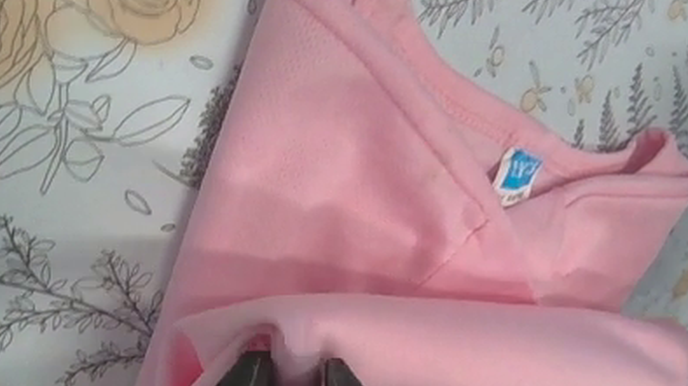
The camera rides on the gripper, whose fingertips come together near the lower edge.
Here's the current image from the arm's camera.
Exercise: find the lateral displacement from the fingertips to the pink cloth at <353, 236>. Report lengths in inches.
right 0.7

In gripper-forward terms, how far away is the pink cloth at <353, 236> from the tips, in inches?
2.2

